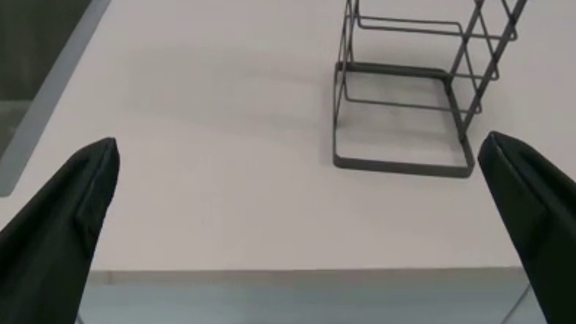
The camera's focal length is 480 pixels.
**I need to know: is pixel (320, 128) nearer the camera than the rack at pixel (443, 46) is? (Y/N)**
Y

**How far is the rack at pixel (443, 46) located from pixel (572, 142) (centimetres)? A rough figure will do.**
18 cm

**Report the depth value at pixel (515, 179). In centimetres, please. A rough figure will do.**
11 cm

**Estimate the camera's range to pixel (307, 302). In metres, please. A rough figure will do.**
0.35 m

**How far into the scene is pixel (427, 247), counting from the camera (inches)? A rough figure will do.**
13 in

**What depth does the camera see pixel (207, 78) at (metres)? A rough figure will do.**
0.46 m

